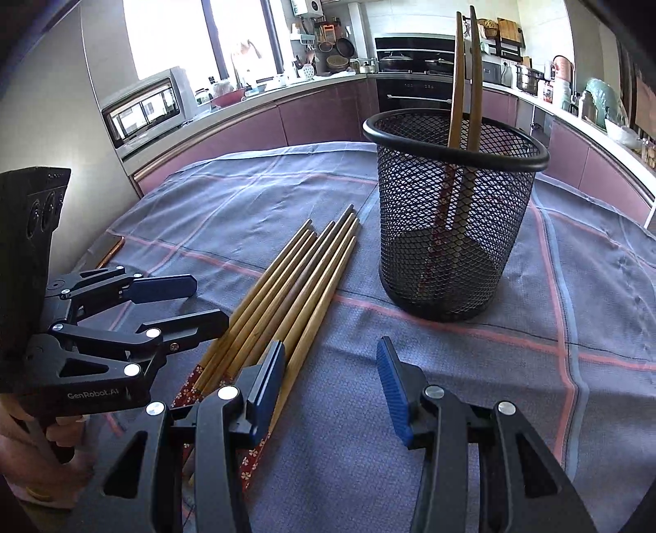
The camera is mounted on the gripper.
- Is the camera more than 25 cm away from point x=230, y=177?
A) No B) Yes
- B
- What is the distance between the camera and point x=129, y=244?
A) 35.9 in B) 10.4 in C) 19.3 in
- B
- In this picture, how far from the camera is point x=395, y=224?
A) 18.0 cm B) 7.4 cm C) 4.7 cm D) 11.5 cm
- D
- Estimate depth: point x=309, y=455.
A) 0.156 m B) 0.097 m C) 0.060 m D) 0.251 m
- B
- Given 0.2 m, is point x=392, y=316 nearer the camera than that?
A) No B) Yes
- B
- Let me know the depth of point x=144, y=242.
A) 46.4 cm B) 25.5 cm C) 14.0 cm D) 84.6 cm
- B
